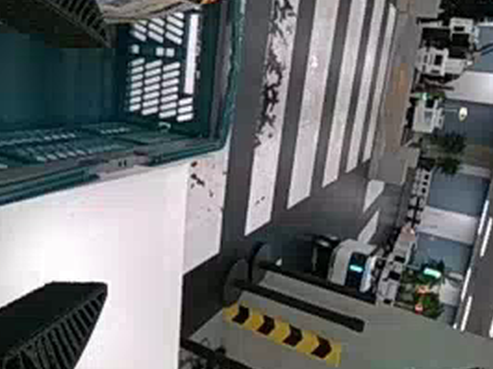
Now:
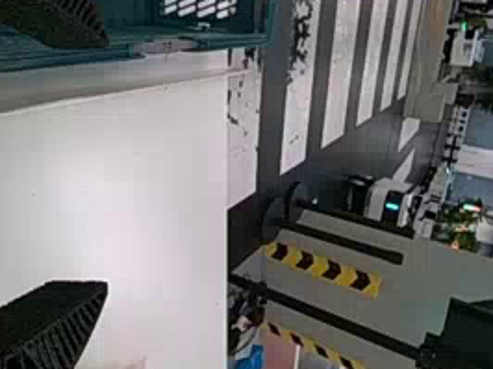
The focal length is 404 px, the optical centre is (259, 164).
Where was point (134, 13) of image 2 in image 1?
[100, 110]
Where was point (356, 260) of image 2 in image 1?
[318, 326]
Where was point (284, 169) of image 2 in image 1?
[249, 230]
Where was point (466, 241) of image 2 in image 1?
[429, 303]
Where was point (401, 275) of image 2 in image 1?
[362, 343]
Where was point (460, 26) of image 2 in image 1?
[421, 96]
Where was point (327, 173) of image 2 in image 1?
[291, 232]
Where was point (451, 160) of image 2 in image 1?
[414, 221]
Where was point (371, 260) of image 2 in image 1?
[334, 327]
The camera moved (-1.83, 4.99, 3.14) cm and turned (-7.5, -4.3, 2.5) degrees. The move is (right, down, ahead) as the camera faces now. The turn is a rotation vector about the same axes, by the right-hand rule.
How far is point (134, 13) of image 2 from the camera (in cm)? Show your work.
In image 1: (100, 110)
Lens distortion: small
Without the rotation = (100, 110) rotated by (7.5, 4.3, -2.5) degrees = (127, 64)
Parallax in y = 64 - 13 = 51 px
Pixels from centre = 64 - 164 = -100 px
Depth = (focal length * move down - pixels from centre * move ahead) / parallax = (404 * 4.99 - (-100) * 3.14) / 51 = (2015.96 - (-314)) / 51 = 2329.96 / 51 = 45.7 cm
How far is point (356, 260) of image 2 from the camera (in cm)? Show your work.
In image 1: (318, 326)
Lens distortion: small
Without the rotation = (318, 326) rotated by (7.5, 4.3, -2.5) degrees = (352, 266)
Parallax in y = 266 - 260 = 6 px, too small to triangulate
Estimated depth: about 268.1 cm
